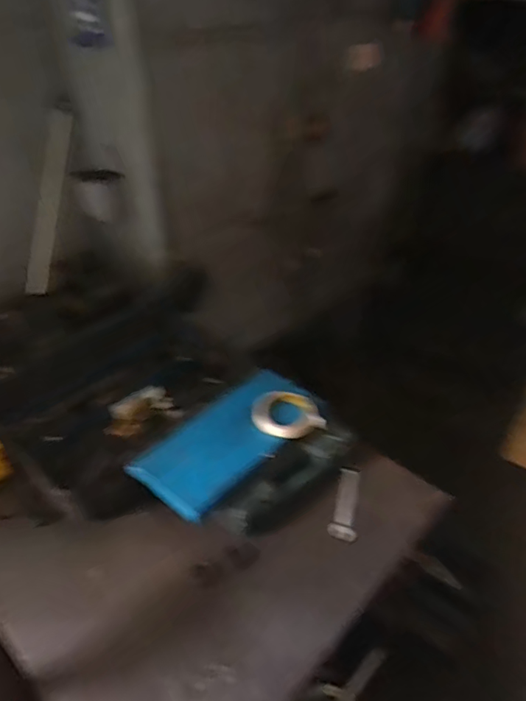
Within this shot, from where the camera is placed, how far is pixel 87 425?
93.3 centimetres

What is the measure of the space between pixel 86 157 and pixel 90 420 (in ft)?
2.159

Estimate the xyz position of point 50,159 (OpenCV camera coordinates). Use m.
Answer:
(-0.498, -0.448, 1.201)

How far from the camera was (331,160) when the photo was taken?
2.045m

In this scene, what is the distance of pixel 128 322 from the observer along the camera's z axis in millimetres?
1223

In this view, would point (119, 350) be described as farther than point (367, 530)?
Yes

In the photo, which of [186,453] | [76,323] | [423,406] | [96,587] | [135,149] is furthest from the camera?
[423,406]

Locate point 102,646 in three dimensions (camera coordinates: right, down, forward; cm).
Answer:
(-21.8, 40.0, 69.3)

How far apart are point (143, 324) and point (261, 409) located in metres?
0.458

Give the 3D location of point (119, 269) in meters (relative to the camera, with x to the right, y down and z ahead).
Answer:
(-0.342, -0.194, 1.222)

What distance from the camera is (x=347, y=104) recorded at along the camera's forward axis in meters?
1.834

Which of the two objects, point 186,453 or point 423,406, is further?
point 423,406

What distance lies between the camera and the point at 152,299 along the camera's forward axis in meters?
1.220

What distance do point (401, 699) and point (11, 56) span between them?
5.747 ft

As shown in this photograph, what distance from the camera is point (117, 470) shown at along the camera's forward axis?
811 millimetres

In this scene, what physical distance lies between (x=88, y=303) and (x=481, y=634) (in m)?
1.272

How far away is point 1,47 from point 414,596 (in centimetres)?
163.2

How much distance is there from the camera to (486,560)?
1.806 m

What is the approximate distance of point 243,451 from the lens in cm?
84.8

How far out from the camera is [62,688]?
651mm

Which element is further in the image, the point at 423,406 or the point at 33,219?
the point at 423,406

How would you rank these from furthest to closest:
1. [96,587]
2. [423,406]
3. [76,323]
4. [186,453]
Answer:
[423,406]
[76,323]
[186,453]
[96,587]

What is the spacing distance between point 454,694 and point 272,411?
887 mm
